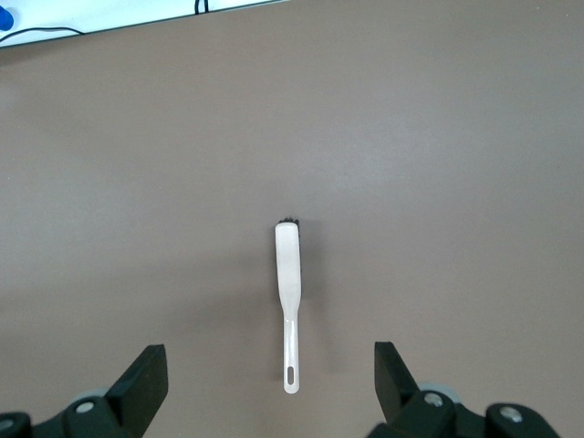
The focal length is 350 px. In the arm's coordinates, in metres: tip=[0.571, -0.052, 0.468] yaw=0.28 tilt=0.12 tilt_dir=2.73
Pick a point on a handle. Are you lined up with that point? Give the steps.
Handle: pixel (290, 324)
Going straight down, the gripper lands at: (309, 242)
Gap right in the image ≈ -0.032 m
Gap up in the image ≈ -0.133 m
Image right, in the arm's axes = (cos(yaw), sin(yaw)) = (cos(0.28), sin(0.28)) = (0.961, 0.276)
Image up, in the arm's axes = (-sin(yaw), cos(yaw)) = (-0.276, 0.961)
Move = gap right × image right + gap up × image up = -0.032 × (0.961, 0.276) + (-0.133) × (-0.276, 0.961) = (0.006, -0.137) m
New position = tip + move = (0.571, -0.052) + (0.006, -0.137) = (0.577, -0.189) m
Distance to move = √(0.006² + (-0.137)²) = 0.137 m
Lined up (within 0.02 m)? 0.137 ≥ 0.02, so no
